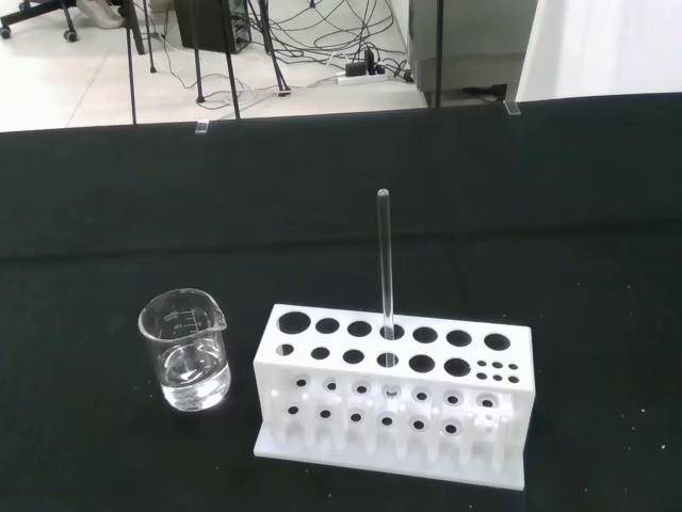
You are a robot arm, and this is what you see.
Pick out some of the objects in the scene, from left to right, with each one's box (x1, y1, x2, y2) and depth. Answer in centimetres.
1. glass beaker: [139, 289, 231, 411]; 62.4 cm
2. black computer tower: [174, 0, 251, 54]; 318.2 cm
3. white power strip: [338, 73, 389, 86]; 285.1 cm
4. glass stirring rod: [376, 189, 395, 367]; 44.0 cm

